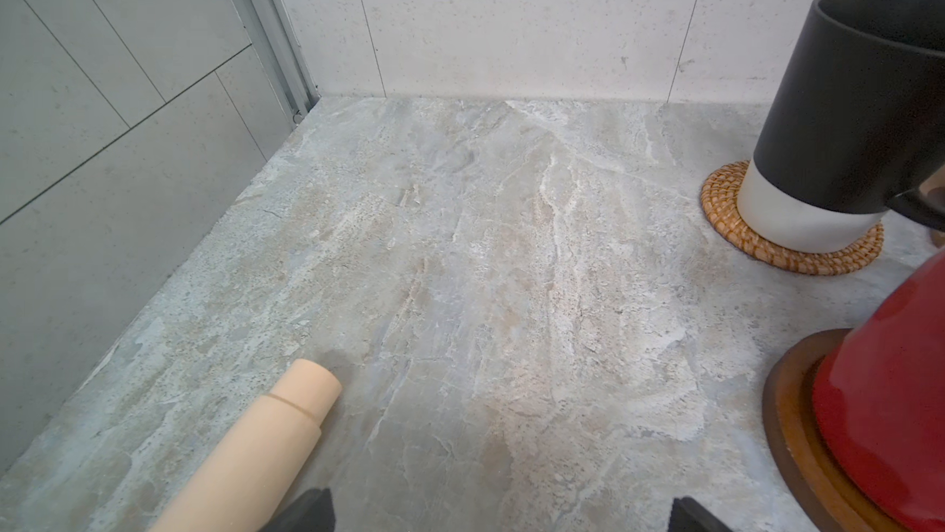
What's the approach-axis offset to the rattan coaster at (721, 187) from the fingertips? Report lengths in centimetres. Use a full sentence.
In the gripper's forward direction, the gap from the tips to the rattan coaster at (721, 187) measures 20.4 centimetres.
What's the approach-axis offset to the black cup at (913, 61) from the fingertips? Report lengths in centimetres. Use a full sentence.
In the gripper's forward direction, the gap from the tips to the black cup at (913, 61) measures 10.3 centimetres.
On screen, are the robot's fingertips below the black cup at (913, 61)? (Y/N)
Y.
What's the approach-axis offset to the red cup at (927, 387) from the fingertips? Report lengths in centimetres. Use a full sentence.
In the gripper's forward direction, the gap from the tips to the red cup at (927, 387) measures 2.4 centimetres.
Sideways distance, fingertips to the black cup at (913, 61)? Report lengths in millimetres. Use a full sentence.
Measured left/right from the fingertips, the black cup at (913, 61) sits 162 millimetres to the right.
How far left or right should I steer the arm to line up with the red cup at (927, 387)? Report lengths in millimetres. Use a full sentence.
The sideways correction needed to align the end effector with the red cup at (927, 387) is 129 millimetres to the right.
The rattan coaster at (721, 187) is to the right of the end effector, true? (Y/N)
Y
